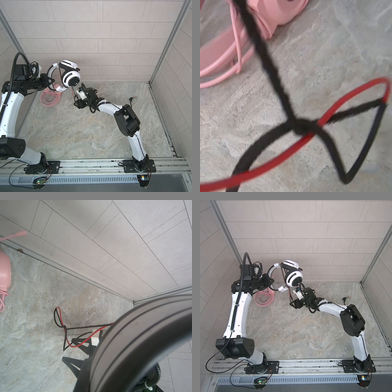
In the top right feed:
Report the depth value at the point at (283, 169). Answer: 22.6cm.
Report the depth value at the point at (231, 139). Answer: 25.6cm.
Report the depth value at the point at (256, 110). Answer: 27.2cm.
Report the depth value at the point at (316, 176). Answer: 21.7cm.
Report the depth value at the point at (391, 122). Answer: 23.6cm.
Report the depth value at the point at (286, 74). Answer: 29.1cm.
